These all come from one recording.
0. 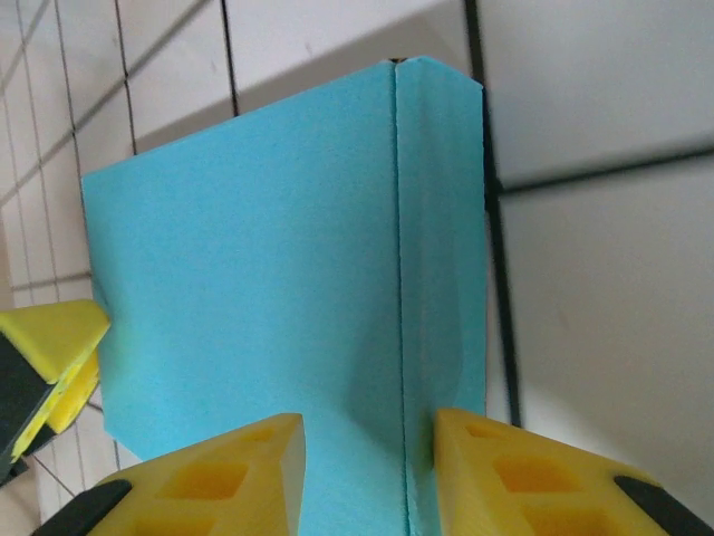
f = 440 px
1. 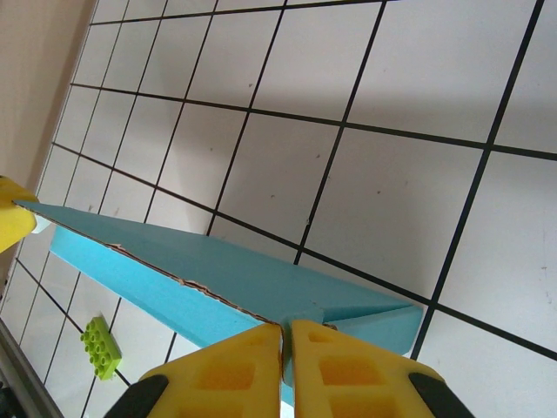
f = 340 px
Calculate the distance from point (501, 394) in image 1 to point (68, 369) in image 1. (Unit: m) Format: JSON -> {"value_m": 0.460}
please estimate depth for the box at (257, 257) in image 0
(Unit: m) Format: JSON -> {"value_m": 0.119}
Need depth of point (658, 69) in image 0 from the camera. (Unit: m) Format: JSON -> {"value_m": 0.079}
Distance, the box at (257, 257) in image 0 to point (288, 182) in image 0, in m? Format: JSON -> {"value_m": 0.024}
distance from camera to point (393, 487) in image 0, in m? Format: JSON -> {"value_m": 0.093}
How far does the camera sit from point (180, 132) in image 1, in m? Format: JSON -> {"value_m": 0.372}
